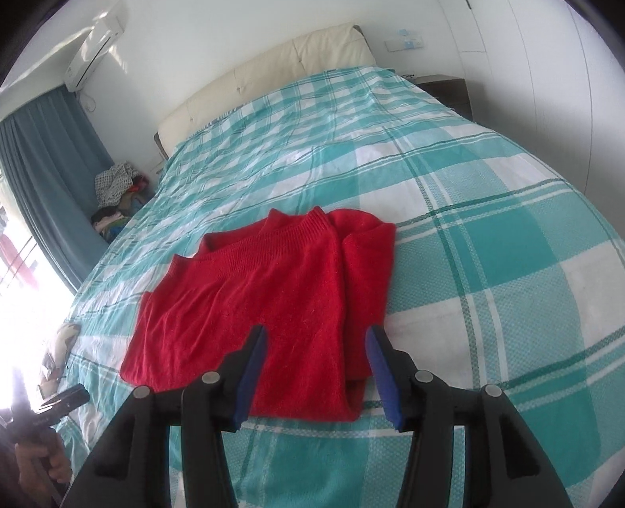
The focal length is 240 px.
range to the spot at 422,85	100.4 cm
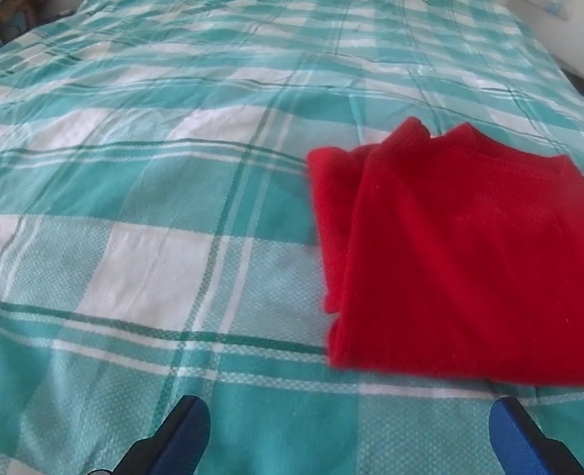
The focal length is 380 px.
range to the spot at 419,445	15.3 cm
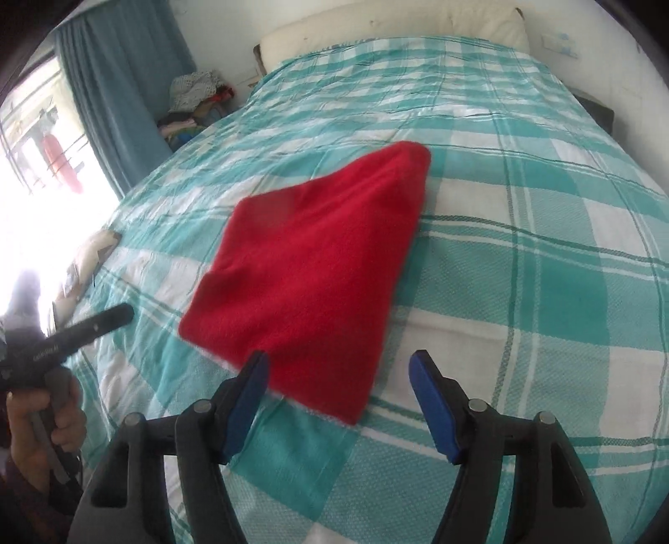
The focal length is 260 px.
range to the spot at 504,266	17.9 cm
